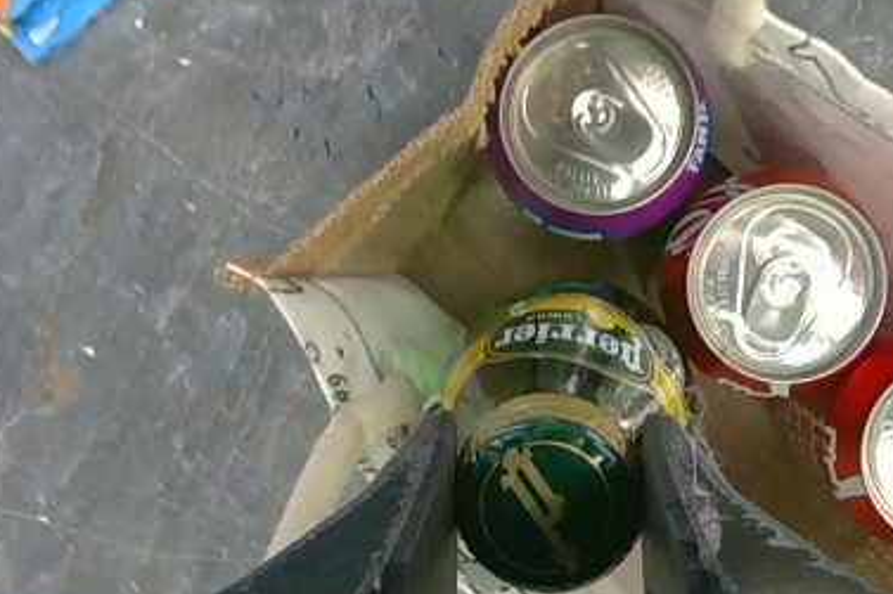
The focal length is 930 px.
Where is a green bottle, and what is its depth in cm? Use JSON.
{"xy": [557, 365], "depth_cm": 17.2}
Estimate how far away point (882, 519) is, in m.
0.252
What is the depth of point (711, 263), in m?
0.248
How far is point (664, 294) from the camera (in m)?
0.264
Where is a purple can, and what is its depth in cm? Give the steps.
Location: (600, 124)
Endpoints: (521, 208), (678, 50)
Span in the image = √((678 − 521)² + (208 − 50)²) = 223 px
True span ≈ 6.0 cm
Depth = focal length × true span / span in the image = 930 × 6.0 / 223 = 25.0 cm
